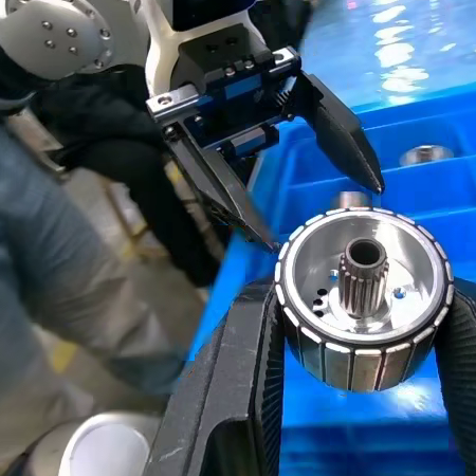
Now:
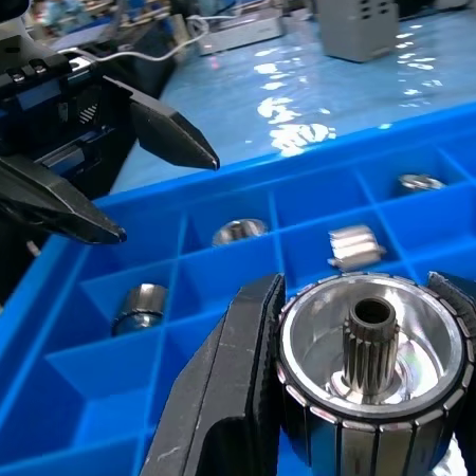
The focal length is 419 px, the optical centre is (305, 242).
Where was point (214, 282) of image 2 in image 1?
[403, 198]
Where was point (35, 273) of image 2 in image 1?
[258, 174]
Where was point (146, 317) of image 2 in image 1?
hidden
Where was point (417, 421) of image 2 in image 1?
on the gripper
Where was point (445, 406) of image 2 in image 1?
on the gripper
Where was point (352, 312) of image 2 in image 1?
on the gripper
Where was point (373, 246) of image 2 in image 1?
out of view
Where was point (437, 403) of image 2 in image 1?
on the gripper
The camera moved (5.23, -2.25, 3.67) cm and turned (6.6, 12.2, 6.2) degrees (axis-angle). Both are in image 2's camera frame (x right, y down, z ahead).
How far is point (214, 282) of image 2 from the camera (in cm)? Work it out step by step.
Same point in image 1: (403, 198)
Lens distortion: small
With the camera's turn undone = (403, 198) rotated by (-6.6, -12.2, -6.2) degrees = (309, 242)
Shift in x = 309 − 214 = 95 px
Pixels from centre = 309 − 305 = 4 px
Depth = (focal length × move right − pixels from centre × move ahead) / shift = (419 × 5.23 − 4 × 3.67) / 95 = (2191.37 − 14.68) / 95 = 2176.69 / 95 = 22.9 cm
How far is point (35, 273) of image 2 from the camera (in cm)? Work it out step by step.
Same point in image 1: (258, 174)
Lens distortion: small
With the camera's turn undone = (258, 174) rotated by (-6.6, -12.2, -6.2) degrees = (160, 231)
Shift in x = 160 − 35 = 125 px
Pixels from centre = 160 − 305 = -145 px
Depth = (focal length × move right − pixels from centre × move ahead) / shift = (419 × 5.23 − (-145) × 3.67) / 125 = (2191.37 − (-532.15)) / 125 = 2723.52 / 125 = 21.8 cm
